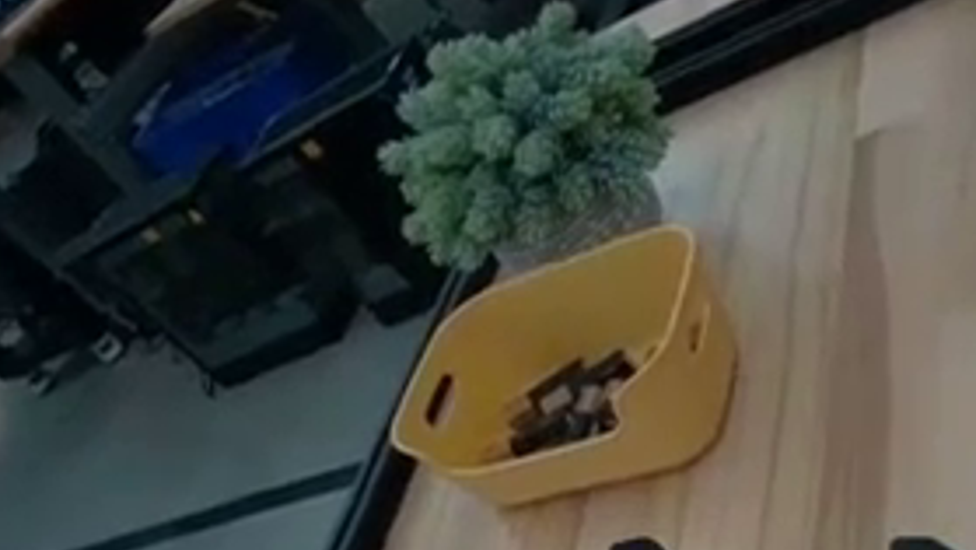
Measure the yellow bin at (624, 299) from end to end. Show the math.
Real size ≈ 16.3 cm
Edge pixels: (396, 447), (730, 322)
Size in pixels = √((730 - 396)² + (447 - 322)²) = 357 px
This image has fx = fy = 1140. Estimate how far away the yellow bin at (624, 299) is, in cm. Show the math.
Distance = focal length · real size / size in pixels = 1140 · 16.3 / 357 = 52.1 cm
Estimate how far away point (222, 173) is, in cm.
268.4
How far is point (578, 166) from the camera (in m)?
0.55
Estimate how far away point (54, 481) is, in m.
3.39
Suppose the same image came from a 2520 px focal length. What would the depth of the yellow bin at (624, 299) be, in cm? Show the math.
Distance = focal length · real size / size in pixels = 2520 · 16.3 / 357 = 115.1 cm
